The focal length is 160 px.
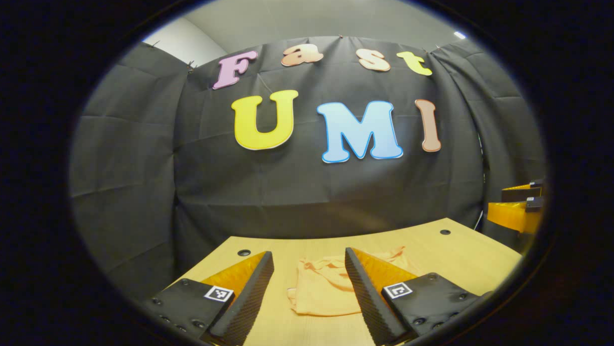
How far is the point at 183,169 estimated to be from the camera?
0.793m

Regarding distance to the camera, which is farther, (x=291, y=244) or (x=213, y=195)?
(x=213, y=195)

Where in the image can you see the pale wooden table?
(468, 260)

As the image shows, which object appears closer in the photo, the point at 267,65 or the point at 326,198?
the point at 326,198

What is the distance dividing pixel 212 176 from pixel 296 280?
70.7cm

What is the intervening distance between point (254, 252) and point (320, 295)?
1.170 ft

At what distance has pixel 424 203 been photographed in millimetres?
657

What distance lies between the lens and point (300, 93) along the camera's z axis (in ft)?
2.553

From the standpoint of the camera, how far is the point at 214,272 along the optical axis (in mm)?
385

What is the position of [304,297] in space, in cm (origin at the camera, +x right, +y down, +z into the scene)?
(-0.6, 36.2, 29.6)

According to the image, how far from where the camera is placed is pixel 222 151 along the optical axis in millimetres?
771

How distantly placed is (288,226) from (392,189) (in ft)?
1.712

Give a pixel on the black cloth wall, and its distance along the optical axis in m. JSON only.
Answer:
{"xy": [297, 196], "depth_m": 0.711}

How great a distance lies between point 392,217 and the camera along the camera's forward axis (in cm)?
66.9

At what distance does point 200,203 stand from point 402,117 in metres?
1.221

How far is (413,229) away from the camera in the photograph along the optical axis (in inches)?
23.74

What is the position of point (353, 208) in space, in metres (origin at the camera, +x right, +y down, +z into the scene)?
(0.209, 0.178, 0.675)

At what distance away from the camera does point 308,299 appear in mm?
287

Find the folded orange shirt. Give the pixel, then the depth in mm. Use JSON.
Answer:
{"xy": [319, 296], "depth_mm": 300}
